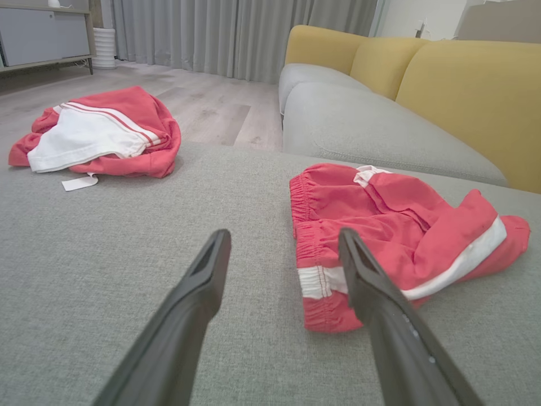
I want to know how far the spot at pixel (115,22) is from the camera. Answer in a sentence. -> The distance from the camera to the spot at pixel (115,22) is 3.32 m.
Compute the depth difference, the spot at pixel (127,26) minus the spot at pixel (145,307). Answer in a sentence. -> The distance from the camera to the spot at pixel (127,26) exceeds that to the spot at pixel (145,307) by 3.16 m.
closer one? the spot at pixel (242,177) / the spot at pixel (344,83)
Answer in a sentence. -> Of the spot at pixel (242,177) and the spot at pixel (344,83), the one in front from the camera's view is the spot at pixel (242,177).
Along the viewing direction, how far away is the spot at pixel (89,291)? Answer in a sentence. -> Measured from the camera, the spot at pixel (89,291) is 0.19 m away.
